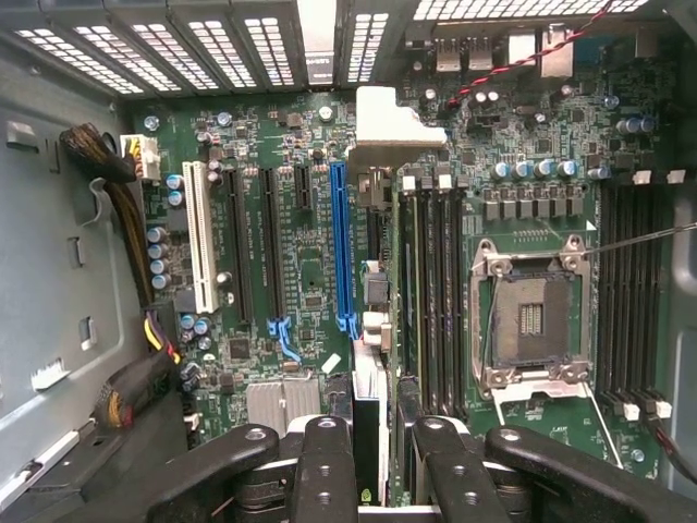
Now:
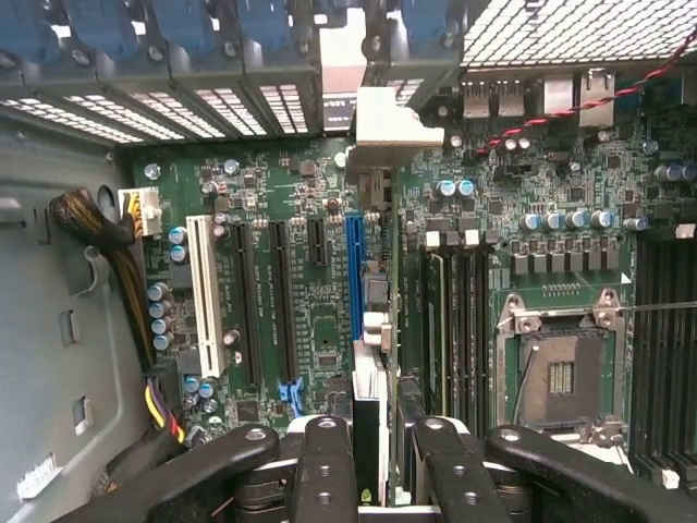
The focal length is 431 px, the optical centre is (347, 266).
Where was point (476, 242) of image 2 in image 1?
[449, 186]
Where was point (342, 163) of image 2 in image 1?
[326, 116]
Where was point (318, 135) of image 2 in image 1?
[304, 90]
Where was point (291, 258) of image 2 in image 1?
[279, 204]
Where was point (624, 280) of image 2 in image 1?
[589, 227]
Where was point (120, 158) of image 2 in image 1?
[121, 109]
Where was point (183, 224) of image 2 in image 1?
[180, 172]
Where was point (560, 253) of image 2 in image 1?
[528, 200]
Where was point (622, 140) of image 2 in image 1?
[585, 95]
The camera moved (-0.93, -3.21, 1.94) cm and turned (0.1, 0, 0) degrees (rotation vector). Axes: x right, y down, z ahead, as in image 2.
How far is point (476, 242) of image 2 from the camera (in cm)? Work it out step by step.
Same point in image 1: (449, 186)
Lens distortion: small
Corrected for the turn = (449, 186) rotated by (-0.1, 0, 0) degrees = (449, 187)
Shift in y = 187 − 242 = -55 px
Pixels from centre = 187 − 266 = -79 px
Depth = (focal length × move down − pixels from centre × move ahead) / shift = (431 × (-3.21) − (-79) × 1.94) / (-55) = (-1383.51 − (-153.26)) / (-55) = -1230.25 / (-55) = 22.4 cm
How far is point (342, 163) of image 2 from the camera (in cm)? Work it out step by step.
Same point in image 1: (326, 116)
Lens distortion: small
Corrected for the turn = (326, 116) rotated by (-0.1, 0, 0) degrees = (326, 117)
Shift in y = 117 − 163 = -46 px
Pixels from centre = 117 − 266 = -149 px
Depth = (focal length × move down − pixels from centre × move ahead) / shift = (431 × (-3.21) − (-149) × 1.94) / (-46) = (-1383.51 − (-289.06)) / (-46) = -1094.45 / (-46) = 23.8 cm
